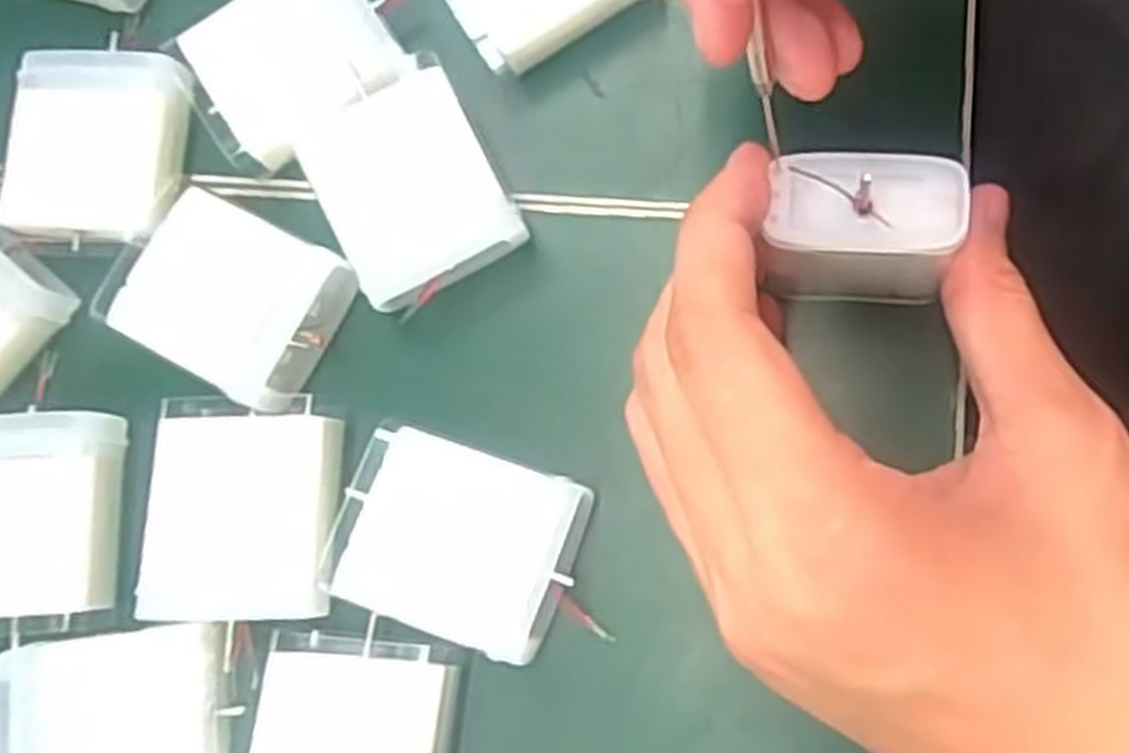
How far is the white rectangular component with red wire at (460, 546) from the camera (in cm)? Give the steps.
Edge pixels: (343, 509), (573, 583)
Physical size ~ 5.6 cm
Size in the image = sqrt((573 - 343)**2 + (583 - 509)**2) = 242 px
Focal length ~ 1090 px
Distance = focal length * physical size / size in the image = 1090 * 5.6 / 242 = 25.2 cm
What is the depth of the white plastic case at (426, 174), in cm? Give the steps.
Edge pixels: (359, 99), (456, 282)
Physical size ~ 5.1 cm
Size in the image = sqrt((456 - 359)**2 + (282 - 99)**2) = 207 px
Distance = focal length * physical size / size in the image = 1090 * 5.1 / 207 = 26.9 cm
